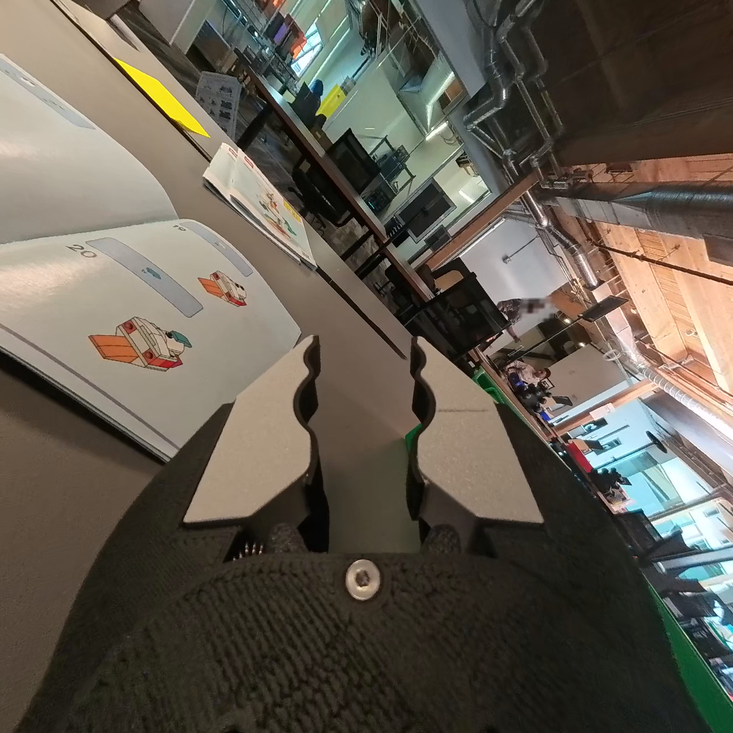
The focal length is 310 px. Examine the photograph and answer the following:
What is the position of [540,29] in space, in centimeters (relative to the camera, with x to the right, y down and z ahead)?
(187.4, -363.8, 332.1)

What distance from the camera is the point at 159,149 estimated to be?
0.278 m

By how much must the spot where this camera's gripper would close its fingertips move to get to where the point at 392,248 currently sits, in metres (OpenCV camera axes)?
(0.197, -0.876, 2.163)

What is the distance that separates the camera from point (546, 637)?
0.144ft

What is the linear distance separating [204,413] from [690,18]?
4.386 metres

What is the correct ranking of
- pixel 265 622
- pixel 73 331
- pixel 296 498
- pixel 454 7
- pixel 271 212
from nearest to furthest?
pixel 265 622, pixel 296 498, pixel 73 331, pixel 271 212, pixel 454 7

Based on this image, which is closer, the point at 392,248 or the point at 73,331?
the point at 73,331

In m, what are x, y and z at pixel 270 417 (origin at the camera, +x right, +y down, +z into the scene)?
(-0.028, 0.015, 0.088)

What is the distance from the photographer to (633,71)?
2.928 meters

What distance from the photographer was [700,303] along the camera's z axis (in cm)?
402.1

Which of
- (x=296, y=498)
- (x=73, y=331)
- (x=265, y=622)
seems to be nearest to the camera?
(x=265, y=622)

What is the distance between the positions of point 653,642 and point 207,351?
0.181 m

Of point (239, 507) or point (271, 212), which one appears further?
point (271, 212)

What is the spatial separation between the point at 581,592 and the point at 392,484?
20.0 cm

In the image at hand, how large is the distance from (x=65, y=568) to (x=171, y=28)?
5.685m

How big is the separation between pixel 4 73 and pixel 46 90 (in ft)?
0.064

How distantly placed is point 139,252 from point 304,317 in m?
0.149

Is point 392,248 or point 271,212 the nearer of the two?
point 271,212

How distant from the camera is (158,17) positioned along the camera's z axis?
3507 millimetres

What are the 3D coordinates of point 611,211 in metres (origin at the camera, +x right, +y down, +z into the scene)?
(2.653, -1.674, 3.326)

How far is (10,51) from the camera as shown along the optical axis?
0.659ft

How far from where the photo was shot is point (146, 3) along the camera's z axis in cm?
344.5

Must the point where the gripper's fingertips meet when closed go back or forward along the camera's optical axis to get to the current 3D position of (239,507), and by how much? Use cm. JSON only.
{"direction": "back", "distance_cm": 8.8}

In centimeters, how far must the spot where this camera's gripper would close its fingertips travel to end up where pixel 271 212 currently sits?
33.8

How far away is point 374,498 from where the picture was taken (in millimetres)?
215

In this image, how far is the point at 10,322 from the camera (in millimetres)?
103

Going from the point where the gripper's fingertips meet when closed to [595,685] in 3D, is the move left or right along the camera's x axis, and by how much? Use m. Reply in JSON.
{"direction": "right", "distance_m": 0.030}
